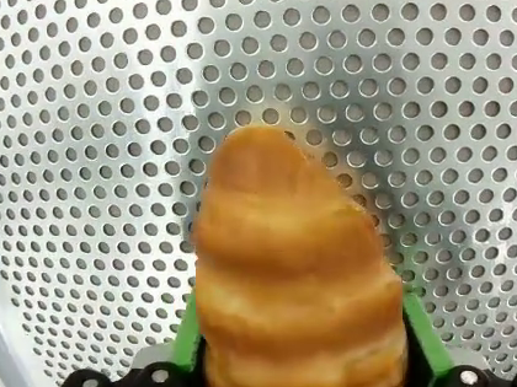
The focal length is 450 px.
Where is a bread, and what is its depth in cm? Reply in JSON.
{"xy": [299, 293], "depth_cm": 10.4}
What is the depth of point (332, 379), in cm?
10.5
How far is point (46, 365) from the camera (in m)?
0.173
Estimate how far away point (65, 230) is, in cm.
14.5
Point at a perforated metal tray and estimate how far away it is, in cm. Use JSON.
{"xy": [478, 47], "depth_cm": 11.6}
